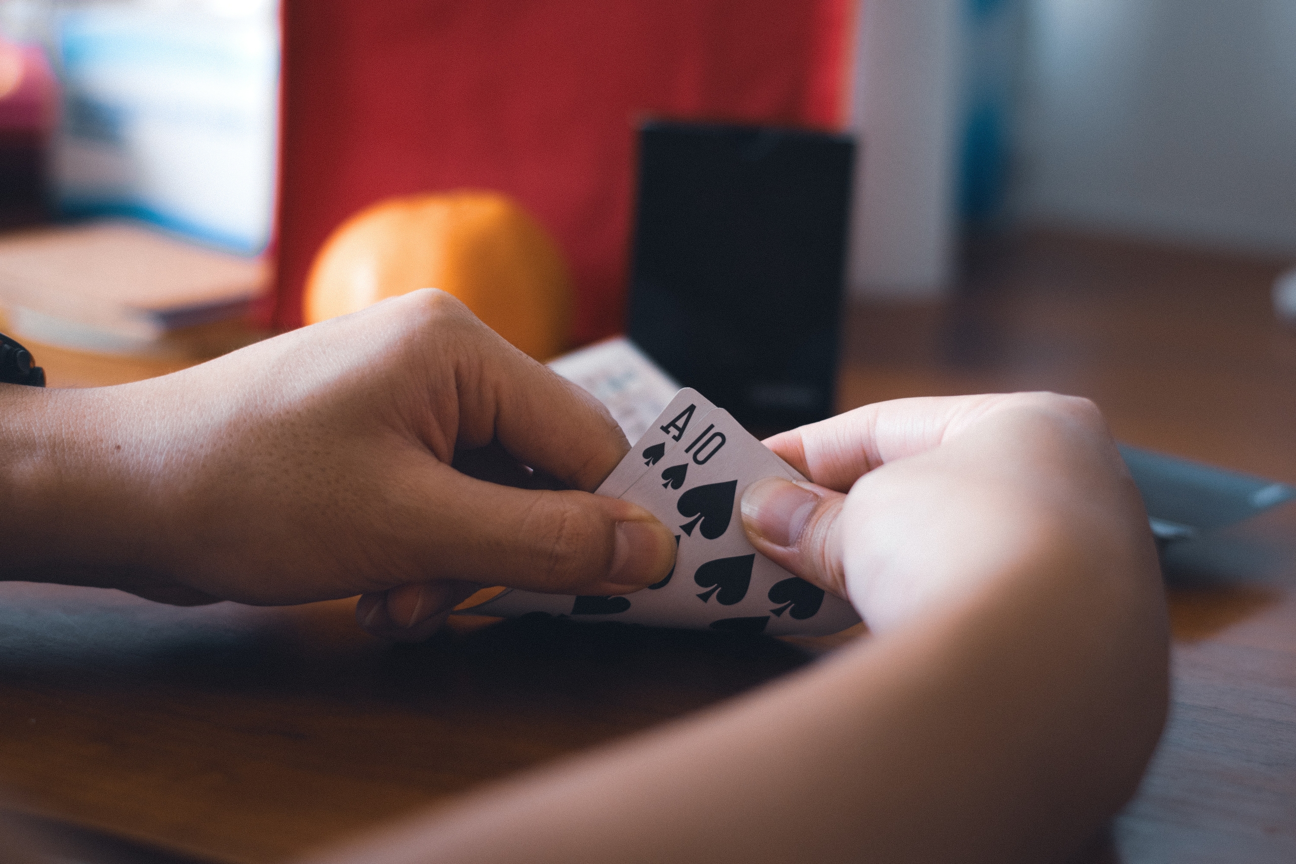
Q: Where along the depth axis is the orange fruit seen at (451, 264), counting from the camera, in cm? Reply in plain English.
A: Estimated at 37 cm.
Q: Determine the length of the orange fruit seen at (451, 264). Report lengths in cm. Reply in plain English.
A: 7 cm end to end.
